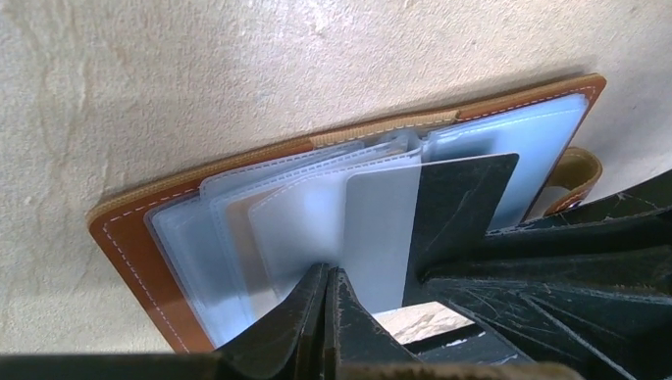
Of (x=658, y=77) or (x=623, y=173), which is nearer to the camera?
(x=658, y=77)

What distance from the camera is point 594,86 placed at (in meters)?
0.146

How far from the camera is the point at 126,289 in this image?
0.127 meters

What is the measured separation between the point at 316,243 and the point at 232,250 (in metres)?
0.027

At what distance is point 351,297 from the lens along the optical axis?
0.361 ft

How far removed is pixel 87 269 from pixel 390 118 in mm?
94

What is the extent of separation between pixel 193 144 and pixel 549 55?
110mm

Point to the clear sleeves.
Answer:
(213,231)

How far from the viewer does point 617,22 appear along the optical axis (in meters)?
0.133

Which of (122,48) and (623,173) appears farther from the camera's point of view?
(623,173)

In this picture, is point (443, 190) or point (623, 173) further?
point (623, 173)

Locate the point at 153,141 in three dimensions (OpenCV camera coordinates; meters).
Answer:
(-0.042, -0.011, 0.098)

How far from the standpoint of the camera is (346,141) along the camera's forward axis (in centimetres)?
11.9

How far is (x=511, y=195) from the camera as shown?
0.513 feet

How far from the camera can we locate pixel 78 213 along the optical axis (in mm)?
103

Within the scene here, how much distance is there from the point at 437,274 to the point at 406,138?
0.061 meters

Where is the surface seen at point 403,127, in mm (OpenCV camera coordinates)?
(20, -18, 123)

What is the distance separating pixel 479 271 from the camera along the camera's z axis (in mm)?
151
